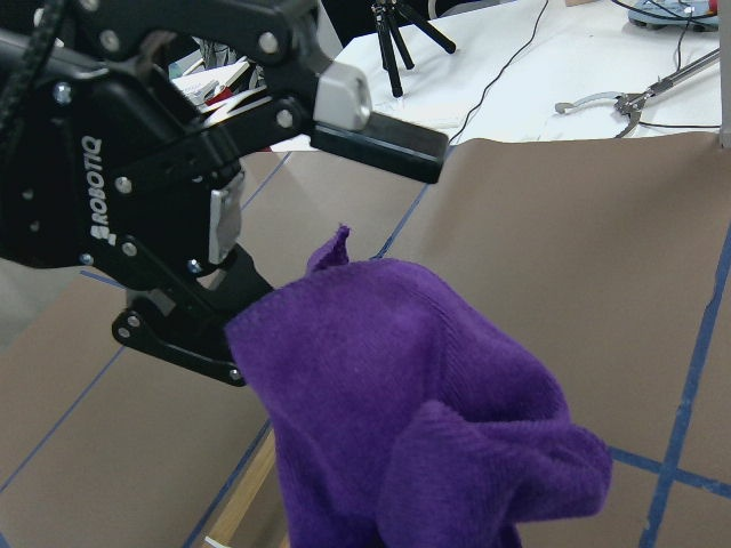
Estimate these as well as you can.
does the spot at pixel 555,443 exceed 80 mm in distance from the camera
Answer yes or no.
Yes
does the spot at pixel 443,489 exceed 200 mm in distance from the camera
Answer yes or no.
No
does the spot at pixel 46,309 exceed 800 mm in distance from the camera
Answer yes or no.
Yes
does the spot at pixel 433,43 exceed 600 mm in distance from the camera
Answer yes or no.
Yes
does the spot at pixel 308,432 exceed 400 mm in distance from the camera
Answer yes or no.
No
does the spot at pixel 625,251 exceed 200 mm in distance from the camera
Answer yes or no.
Yes
